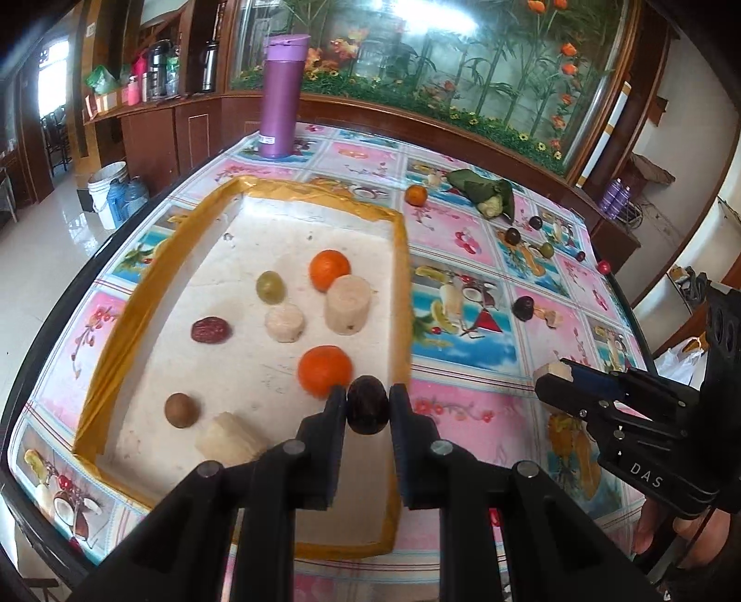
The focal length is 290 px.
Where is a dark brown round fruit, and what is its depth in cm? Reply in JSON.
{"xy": [367, 410], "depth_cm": 11.1}
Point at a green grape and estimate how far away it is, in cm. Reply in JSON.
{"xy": [270, 287], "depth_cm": 20.8}
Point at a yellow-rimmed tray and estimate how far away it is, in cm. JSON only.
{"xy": [402, 278], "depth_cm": 22.9}
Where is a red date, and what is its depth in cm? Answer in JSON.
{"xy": [210, 330], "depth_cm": 17.8}
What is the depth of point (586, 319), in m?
0.32
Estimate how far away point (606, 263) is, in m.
0.43
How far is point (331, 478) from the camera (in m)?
0.07
